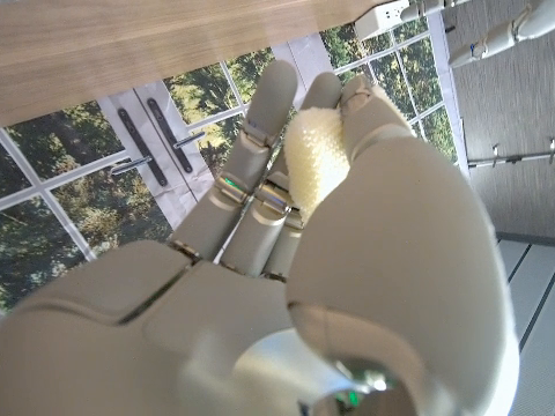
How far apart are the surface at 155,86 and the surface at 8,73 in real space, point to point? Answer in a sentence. A string stretched from the surface at 155,86 to the surface at 8,73 would measure 20.5 cm.
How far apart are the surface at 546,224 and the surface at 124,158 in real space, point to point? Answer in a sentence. A string stretched from the surface at 546,224 to the surface at 124,158 would measure 237.6 cm.
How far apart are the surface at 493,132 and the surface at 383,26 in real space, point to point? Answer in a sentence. A string stretched from the surface at 493,132 to the surface at 383,26 would measure 151.7 cm.
